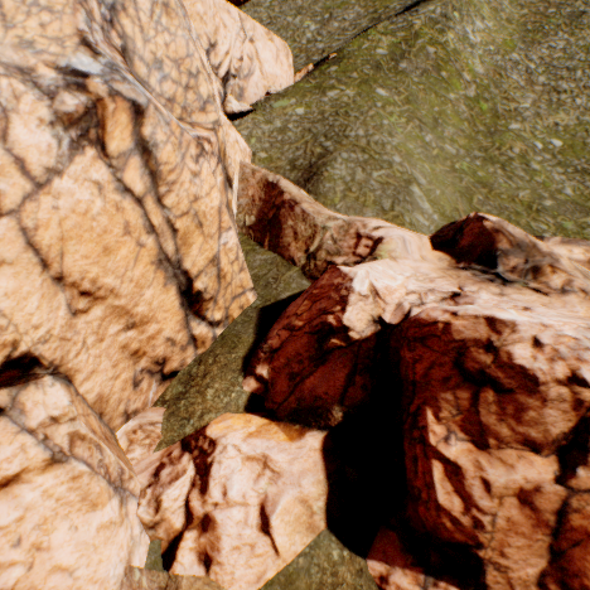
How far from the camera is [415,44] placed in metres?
41.2

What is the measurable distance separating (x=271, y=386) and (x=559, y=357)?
9.97 metres

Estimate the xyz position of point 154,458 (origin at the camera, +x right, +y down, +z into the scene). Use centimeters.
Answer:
(-534, 620, 1427)

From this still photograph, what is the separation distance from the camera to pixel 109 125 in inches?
457

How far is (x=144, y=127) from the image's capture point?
12.5 meters

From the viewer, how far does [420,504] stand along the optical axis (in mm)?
12027

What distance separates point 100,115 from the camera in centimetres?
1130

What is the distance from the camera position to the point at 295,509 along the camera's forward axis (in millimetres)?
12812

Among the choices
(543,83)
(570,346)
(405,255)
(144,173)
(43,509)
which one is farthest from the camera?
(543,83)

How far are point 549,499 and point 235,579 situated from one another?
29.6 ft

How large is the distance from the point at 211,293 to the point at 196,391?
4462mm

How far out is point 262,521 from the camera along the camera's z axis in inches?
486

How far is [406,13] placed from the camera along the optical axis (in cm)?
4656

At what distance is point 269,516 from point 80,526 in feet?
18.9

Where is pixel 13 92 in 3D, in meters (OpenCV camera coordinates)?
(-6.95, -4.94, 9.66)

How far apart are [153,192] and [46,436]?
27.8ft

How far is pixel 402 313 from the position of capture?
55.6 ft

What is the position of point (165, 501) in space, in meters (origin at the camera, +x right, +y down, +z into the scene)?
(-4.27, 6.81, 12.36)

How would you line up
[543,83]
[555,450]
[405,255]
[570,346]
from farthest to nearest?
[543,83] → [405,255] → [570,346] → [555,450]

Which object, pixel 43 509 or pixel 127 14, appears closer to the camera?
pixel 43 509

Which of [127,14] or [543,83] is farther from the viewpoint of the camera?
[543,83]

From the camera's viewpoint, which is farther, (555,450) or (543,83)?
(543,83)

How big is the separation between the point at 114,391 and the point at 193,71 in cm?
1281
